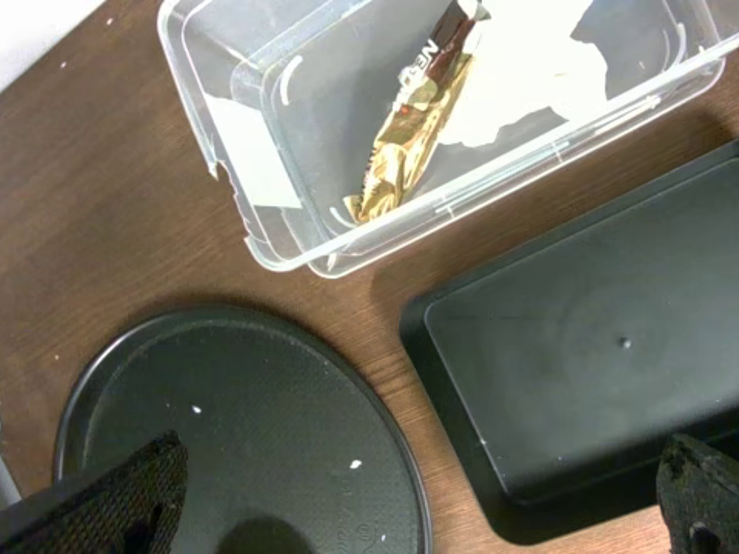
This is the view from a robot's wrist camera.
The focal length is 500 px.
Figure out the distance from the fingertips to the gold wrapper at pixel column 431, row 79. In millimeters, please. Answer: 258 mm
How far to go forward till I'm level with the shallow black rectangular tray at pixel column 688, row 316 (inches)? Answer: 8.8 in
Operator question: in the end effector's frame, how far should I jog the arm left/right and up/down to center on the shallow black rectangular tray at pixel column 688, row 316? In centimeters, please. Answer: 18.0 cm to the right; 9.3 cm down
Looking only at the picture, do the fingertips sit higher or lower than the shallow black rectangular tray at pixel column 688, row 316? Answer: lower
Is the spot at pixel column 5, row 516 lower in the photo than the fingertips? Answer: yes
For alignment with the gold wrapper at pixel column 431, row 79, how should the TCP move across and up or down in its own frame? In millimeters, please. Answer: 6 mm to the right; 54 mm up
